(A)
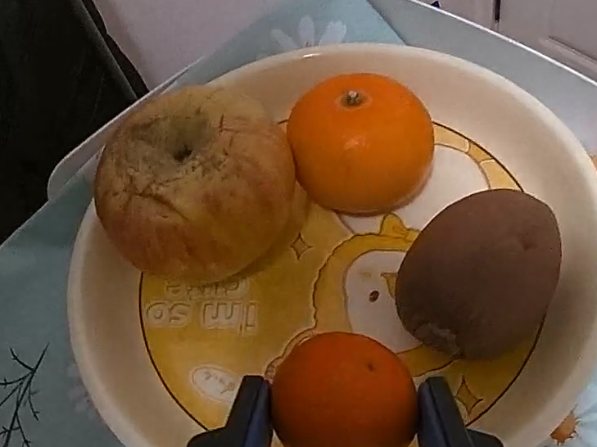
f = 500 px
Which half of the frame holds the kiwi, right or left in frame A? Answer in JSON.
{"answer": "right"}

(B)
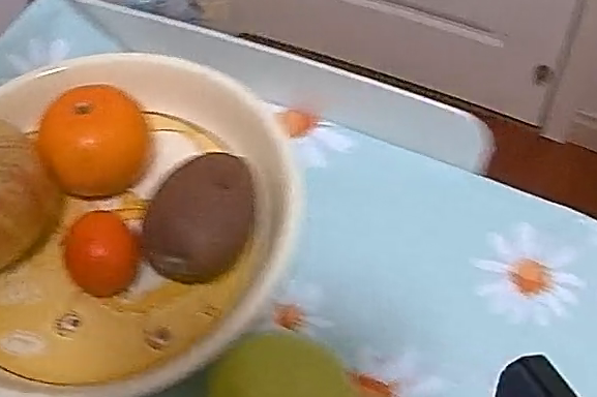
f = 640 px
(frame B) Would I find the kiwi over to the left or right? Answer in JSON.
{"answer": "left"}

